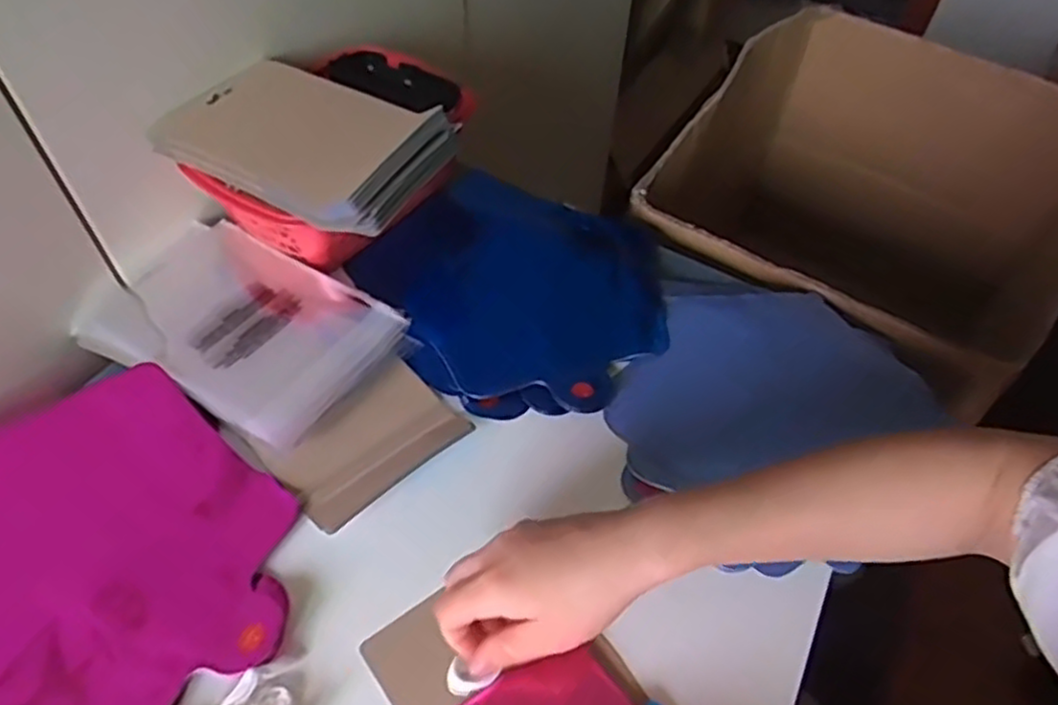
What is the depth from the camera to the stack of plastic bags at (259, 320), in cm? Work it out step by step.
Edges: (98, 283), (332, 405)
Real size across the view ≈ 18.9 cm
Size in the image = √((332 − 98)² + (405 − 283)²) = 264 px
Focal length ≈ 720 px
Depth = focal length × real size / size in the image = 720 × 18.9 / 264 = 51.5 cm
